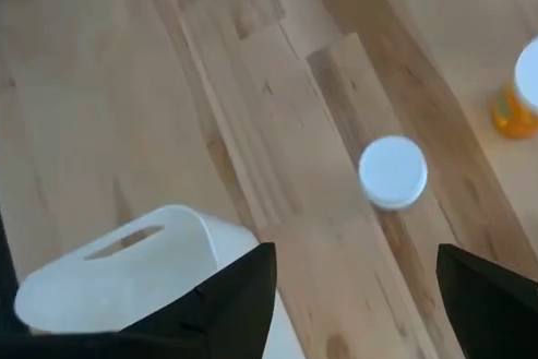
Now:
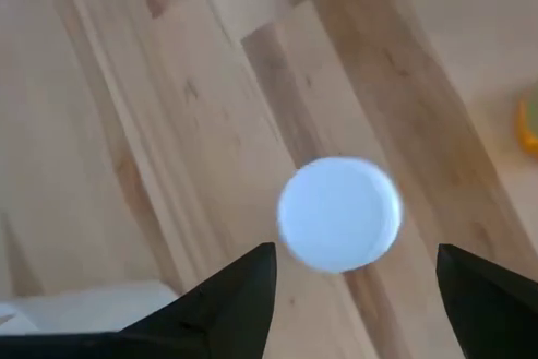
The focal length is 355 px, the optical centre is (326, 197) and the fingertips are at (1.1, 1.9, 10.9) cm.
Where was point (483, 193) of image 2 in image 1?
[472, 159]
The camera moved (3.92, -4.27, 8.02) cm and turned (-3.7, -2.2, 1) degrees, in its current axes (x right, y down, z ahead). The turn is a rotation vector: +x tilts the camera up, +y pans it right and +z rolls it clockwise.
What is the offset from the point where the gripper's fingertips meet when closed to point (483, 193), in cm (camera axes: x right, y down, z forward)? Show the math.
Match in image 1: (472, 159)
Lens distortion: small
Corrected for the turn = (472, 159) rotated by (3.7, 2.2, -1) degrees = (489, 132)
Shift in y = 132 - 193 = -61 px
Pixels from centre = 132 - 197 = -65 px
Depth = (focal length * move down - pixels from centre * move ahead) / shift = (355 * (-4.27) - (-65) * 8.02) / (-61) = (-1515.85 - (-521.3)) / (-61) = -994.55 / (-61) = 16.3 cm
Right of the camera = (x - centre x) * depth / focal length = (483 - 326) * 16.3 / 355 = 7.2 cm
Down from the camera = (y - centre y) * depth / focal length = (193 - 197) * 16.3 / 355 = -0.2 cm
From the fingertips = (right, down, depth) - fingertips = (7.2, -0.2, 16.3) - (1.1, 1.9, 10.9) = (6.1, -2.1, 5.4) cm
If I closed now, would that point be between the fingertips? no
